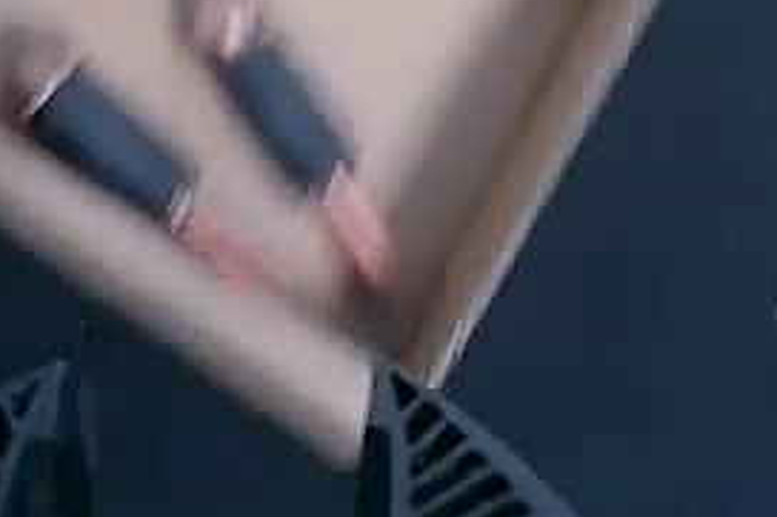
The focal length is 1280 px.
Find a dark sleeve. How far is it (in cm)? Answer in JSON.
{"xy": [87, 127], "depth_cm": 26.7}
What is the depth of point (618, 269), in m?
0.300
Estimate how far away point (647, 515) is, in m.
0.286
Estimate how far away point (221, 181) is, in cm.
29.0
